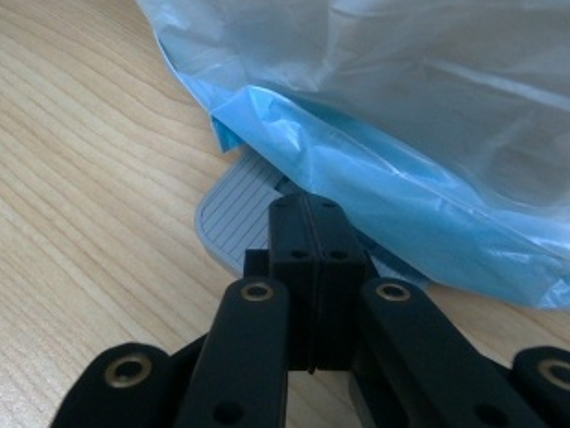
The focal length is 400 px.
Query: Camera distance of the surface at [189, 314]?
A: 11.5 cm B: 23.1 cm C: 5.7 cm D: 2.8 cm
Result: A
Query: Farther one, the surface at [358, 290] or the surface at [61, 61]?
A: the surface at [358, 290] B: the surface at [61, 61]
Result: B
Query: Depth estimate for the surface at [231, 320], please.
A: 6.4 cm B: 3.4 cm C: 1.8 cm D: 1.0 cm
Result: A
Query: the depth at the surface at [100, 91]?
A: 16.6 cm B: 7.8 cm
Result: A
Query: Who's farther from the camera here, the surface at [74, 309] or the surface at [45, 135]?
A: the surface at [74, 309] B: the surface at [45, 135]
Result: B
Query: Roughly how far is the surface at [100, 91] from the surface at [358, 290] in the actual scene?
A: 26.2 cm B: 14.5 cm
Result: B
